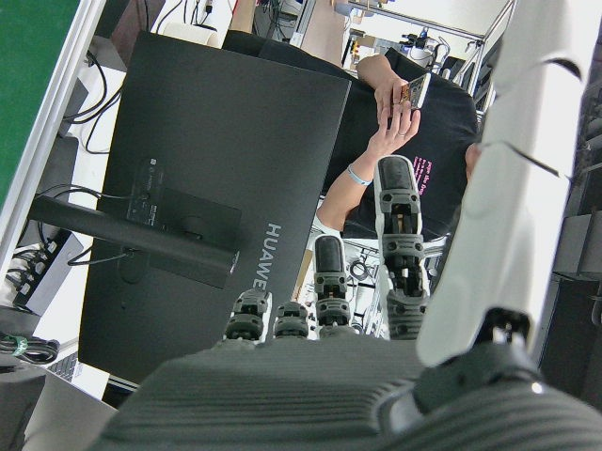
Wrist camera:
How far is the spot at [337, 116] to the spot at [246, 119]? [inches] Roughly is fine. 5
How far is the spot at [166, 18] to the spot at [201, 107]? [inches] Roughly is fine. 16
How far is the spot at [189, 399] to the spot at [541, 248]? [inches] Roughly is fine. 3
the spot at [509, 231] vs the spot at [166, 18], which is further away spot at [166, 18]
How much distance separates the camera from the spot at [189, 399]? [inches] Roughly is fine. 3
